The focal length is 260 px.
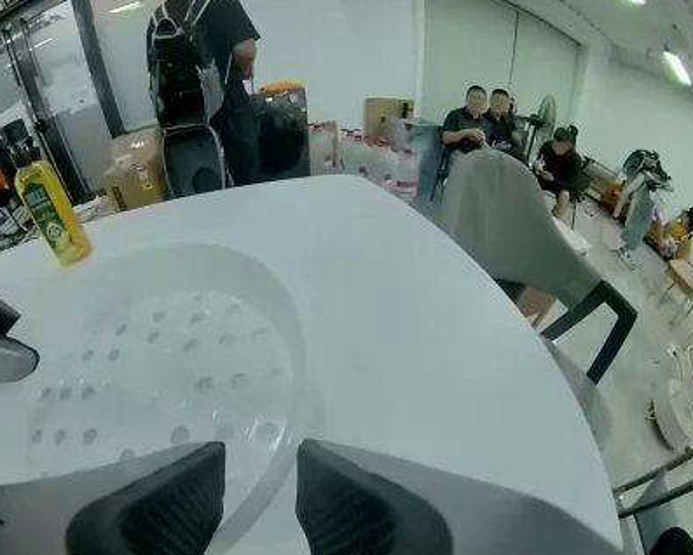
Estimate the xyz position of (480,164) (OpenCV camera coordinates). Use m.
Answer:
(0.254, -0.206, 0.484)

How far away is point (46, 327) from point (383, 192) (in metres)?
0.485

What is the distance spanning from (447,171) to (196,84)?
242.3 cm

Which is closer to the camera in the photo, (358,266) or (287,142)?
(358,266)

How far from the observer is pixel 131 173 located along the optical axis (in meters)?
1.674

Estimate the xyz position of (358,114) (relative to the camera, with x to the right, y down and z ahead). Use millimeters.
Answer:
(210, -1756, 2755)

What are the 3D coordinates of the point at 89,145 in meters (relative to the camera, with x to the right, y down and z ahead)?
(-2.635, -1.608, 1.879)

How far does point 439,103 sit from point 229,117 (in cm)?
293.6

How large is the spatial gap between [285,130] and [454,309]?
2115 millimetres

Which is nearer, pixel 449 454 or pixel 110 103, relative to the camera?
pixel 449 454

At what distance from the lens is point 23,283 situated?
0.644 ft

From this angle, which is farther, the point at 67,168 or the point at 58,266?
the point at 67,168

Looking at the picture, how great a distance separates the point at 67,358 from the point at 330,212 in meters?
0.347

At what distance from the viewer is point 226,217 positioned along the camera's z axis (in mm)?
336

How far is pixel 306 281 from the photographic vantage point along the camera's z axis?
8.74 inches

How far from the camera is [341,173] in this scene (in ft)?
8.444

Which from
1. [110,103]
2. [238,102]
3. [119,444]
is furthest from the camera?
[110,103]

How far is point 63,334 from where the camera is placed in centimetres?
15.5

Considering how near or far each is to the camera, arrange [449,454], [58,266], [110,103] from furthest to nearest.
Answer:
[110,103], [58,266], [449,454]

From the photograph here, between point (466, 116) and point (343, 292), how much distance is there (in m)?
2.967

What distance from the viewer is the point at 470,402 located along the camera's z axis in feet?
0.558

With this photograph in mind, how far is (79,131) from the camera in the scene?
173.5 cm

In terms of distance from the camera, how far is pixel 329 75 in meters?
2.396
